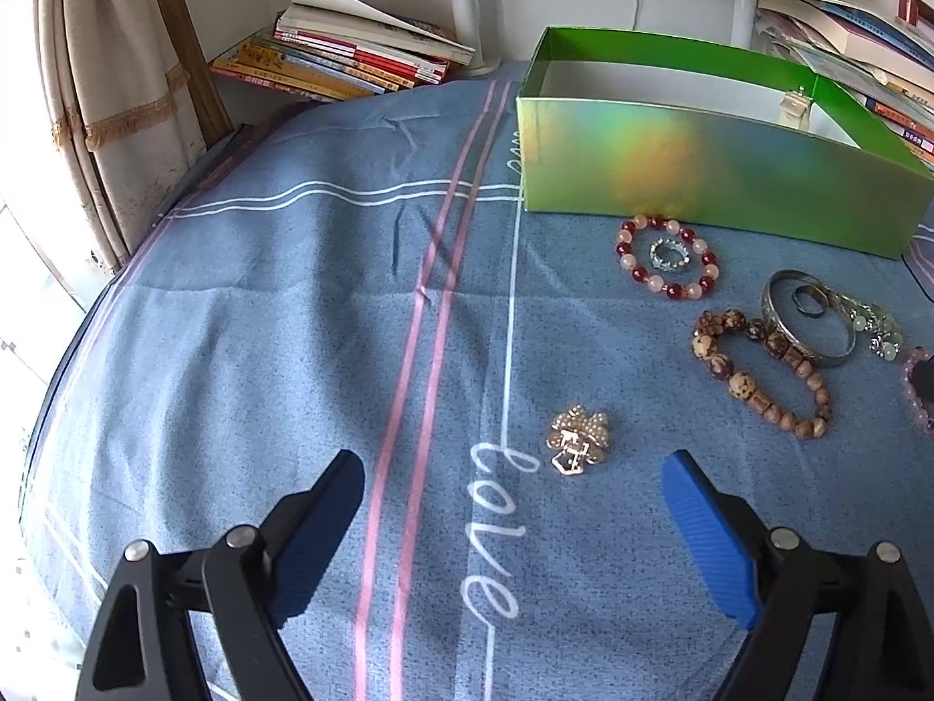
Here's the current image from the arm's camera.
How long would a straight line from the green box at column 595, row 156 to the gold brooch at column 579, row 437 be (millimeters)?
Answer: 140
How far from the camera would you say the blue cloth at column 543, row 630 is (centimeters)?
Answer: 10.9
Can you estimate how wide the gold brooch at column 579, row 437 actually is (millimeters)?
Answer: 20
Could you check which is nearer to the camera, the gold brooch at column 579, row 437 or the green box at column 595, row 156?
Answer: gold brooch
